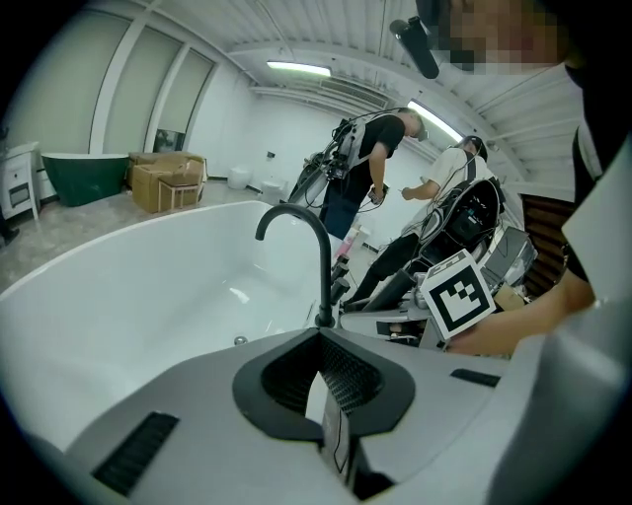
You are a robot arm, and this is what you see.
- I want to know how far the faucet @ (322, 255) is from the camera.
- 31.8 cm
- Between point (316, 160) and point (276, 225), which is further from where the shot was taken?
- point (316, 160)
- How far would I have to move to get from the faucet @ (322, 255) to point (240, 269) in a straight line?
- 96.0 cm
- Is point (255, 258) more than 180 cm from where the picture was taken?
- nope
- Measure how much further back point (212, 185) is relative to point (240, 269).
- 200.4 cm
